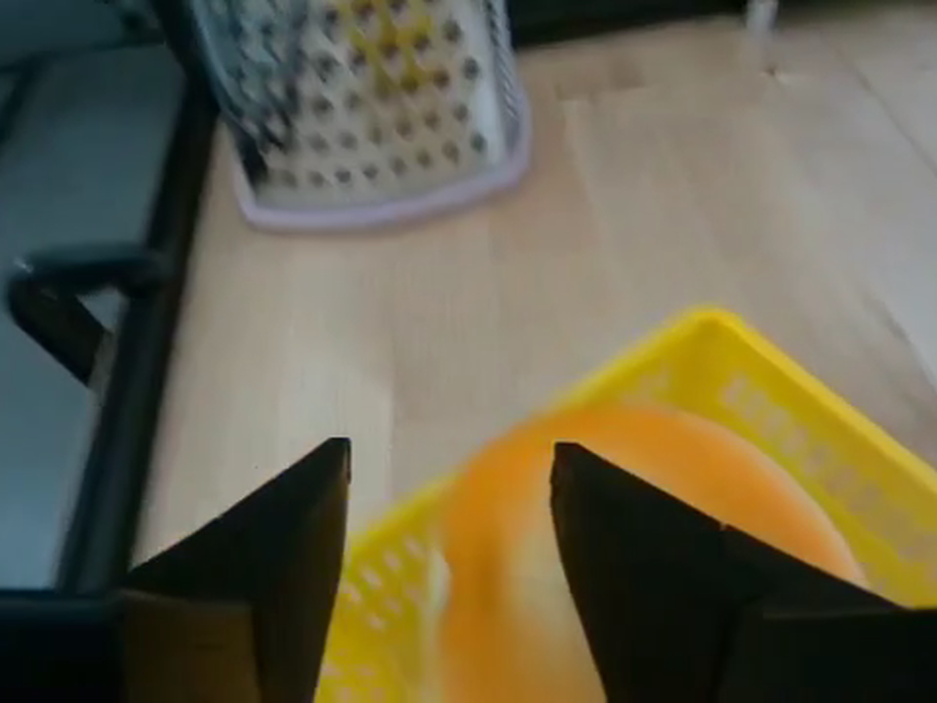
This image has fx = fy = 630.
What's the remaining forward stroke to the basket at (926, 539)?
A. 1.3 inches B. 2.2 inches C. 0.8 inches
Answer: A
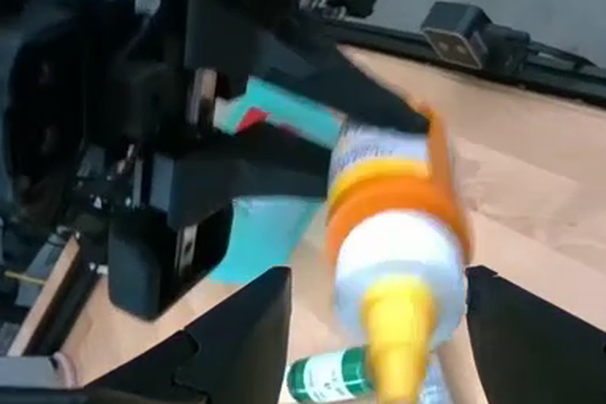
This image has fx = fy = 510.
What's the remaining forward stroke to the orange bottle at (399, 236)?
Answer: 0.3 inches
